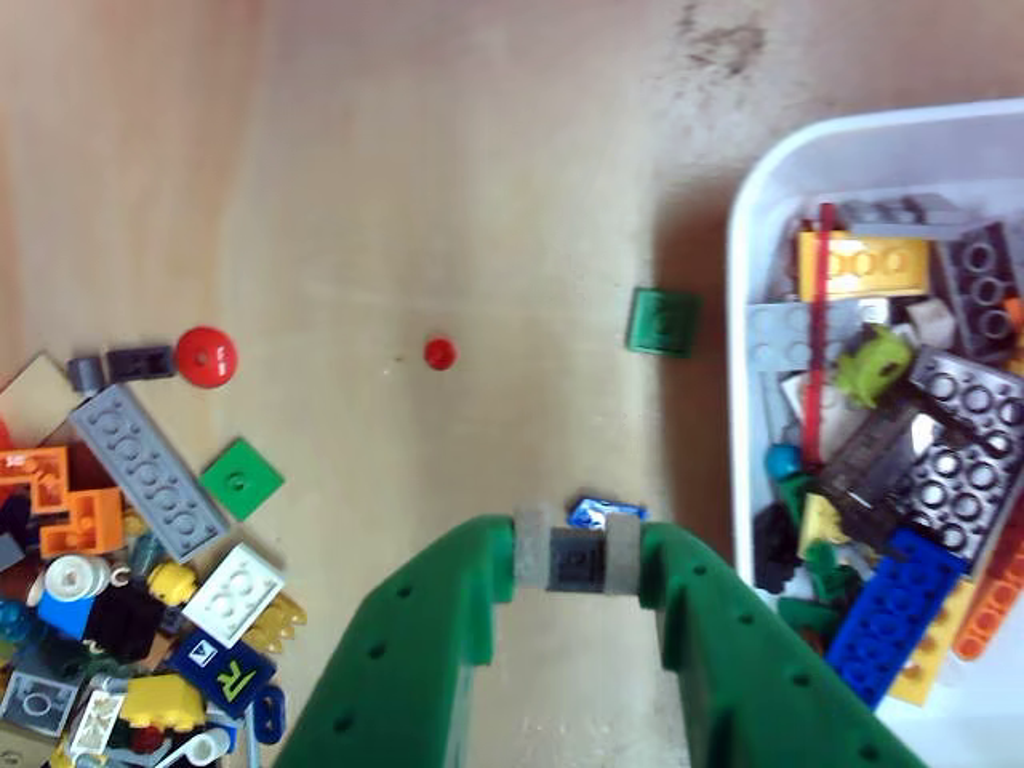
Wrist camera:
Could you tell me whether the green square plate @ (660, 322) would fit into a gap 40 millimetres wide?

yes

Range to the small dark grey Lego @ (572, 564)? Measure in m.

0.107 metres

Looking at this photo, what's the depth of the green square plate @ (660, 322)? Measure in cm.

15.2 centimetres

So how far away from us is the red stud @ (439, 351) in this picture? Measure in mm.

160 millimetres

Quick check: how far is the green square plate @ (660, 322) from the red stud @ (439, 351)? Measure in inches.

2.5 inches

